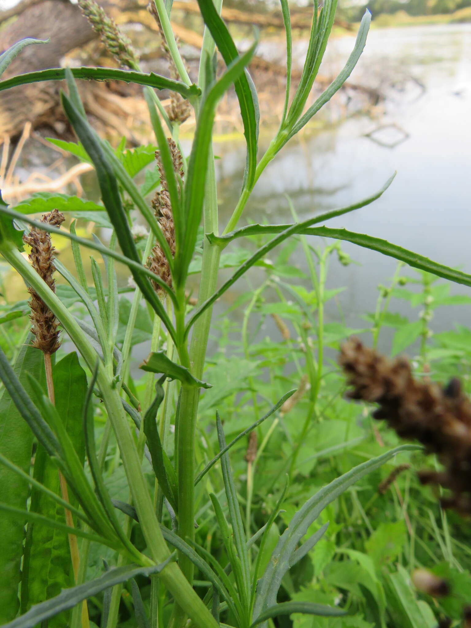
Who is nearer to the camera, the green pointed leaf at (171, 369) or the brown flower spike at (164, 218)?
the green pointed leaf
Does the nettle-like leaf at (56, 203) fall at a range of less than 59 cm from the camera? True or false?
true
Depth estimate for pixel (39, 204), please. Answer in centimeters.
25.1 cm
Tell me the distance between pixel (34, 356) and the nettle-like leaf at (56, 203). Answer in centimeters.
10.7 cm
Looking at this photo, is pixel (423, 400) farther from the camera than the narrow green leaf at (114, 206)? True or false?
false
